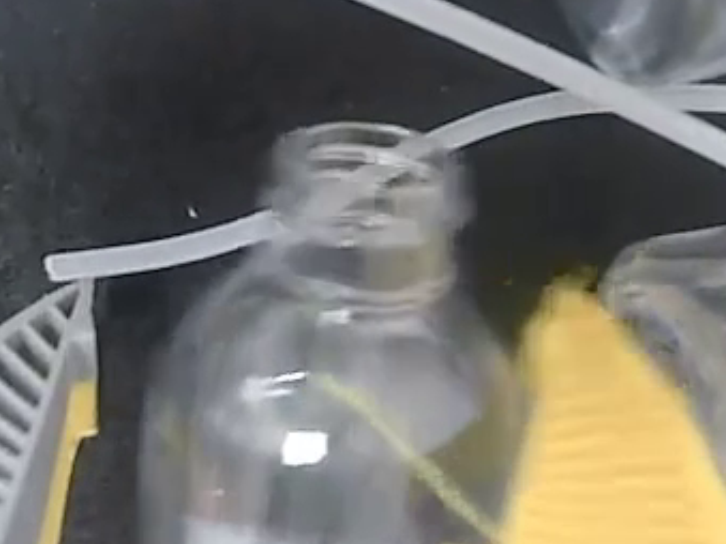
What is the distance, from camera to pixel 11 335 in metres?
0.108

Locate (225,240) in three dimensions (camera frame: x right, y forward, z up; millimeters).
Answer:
(-18, 127, 4)

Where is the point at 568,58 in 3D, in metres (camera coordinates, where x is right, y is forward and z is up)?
(0.025, 0.124, 0.027)

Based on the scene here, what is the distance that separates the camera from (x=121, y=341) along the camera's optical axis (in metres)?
0.131

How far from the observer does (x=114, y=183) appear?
0.119 m

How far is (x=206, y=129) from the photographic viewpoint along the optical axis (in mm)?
118

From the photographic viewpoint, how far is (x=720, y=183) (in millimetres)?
137

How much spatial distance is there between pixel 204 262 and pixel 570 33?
5.4 centimetres

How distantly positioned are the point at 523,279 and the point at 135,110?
0.059 metres

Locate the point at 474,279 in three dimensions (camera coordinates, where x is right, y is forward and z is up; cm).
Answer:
(1.5, 13.8, -0.1)

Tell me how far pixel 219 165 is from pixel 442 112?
2.9 cm

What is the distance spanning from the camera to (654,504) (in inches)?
3.80

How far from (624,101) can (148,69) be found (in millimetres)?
60

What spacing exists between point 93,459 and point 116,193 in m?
0.044

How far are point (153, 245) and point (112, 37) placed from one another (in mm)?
28

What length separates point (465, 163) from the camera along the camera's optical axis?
12.9 cm

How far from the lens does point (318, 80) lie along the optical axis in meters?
0.119

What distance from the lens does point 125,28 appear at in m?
0.110
